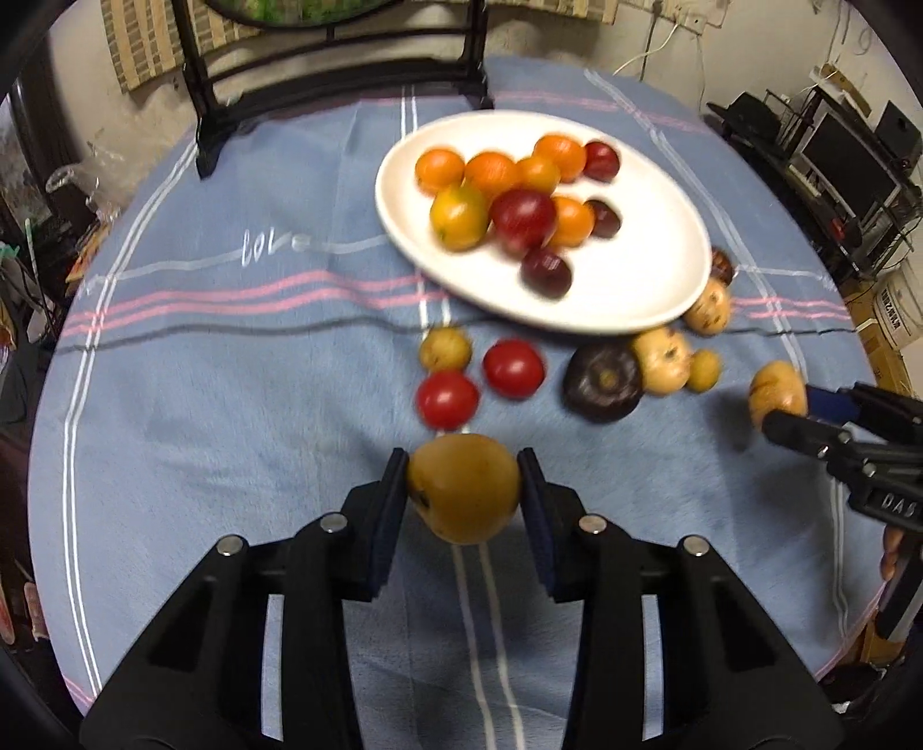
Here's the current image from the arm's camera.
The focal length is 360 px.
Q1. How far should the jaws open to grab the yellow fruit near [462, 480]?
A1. 1.4 inches.

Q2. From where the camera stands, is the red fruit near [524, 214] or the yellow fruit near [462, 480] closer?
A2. The yellow fruit.

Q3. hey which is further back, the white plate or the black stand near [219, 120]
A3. The black stand.

